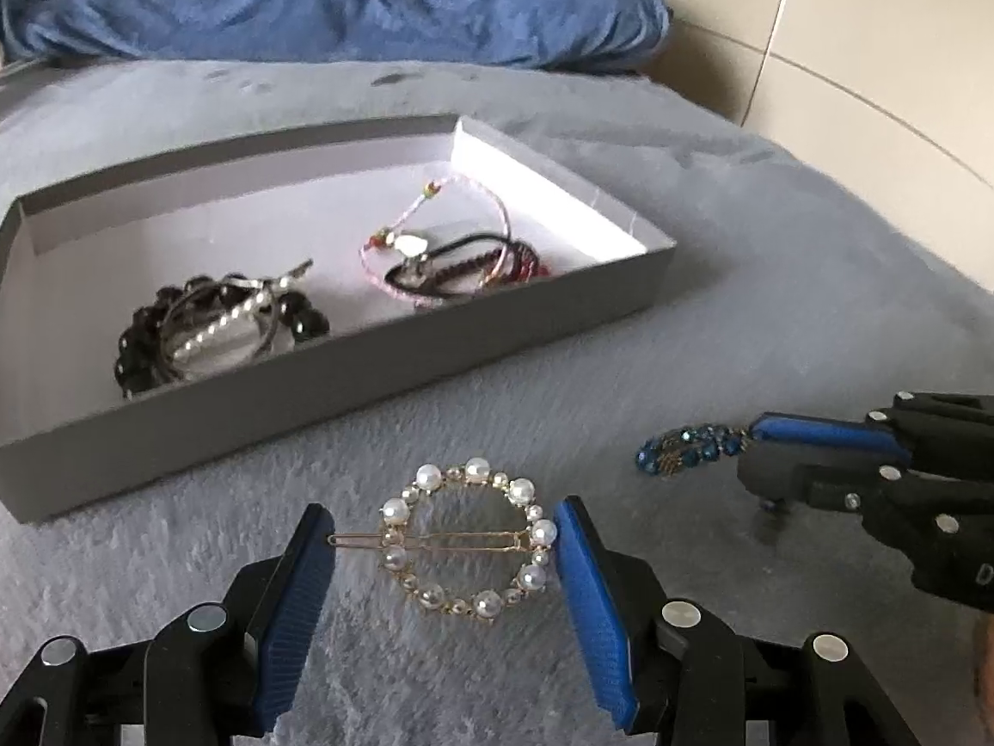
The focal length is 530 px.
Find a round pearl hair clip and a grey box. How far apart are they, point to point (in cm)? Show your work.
Round pearl hair clip: at (395, 539), depth ≈ 11.7 cm
Grey box: at (85, 249), depth ≈ 22.7 cm
Gap across the image ≈ 20.9 cm
Depth gap = 22.7 − 11.7 = 11.0 cm
Total distance = √(gap across the image² + depth gap²) = √(20.9² + 11.0²) = 23.6 cm
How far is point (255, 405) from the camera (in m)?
0.14
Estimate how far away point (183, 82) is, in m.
0.51
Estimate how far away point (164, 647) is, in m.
0.07
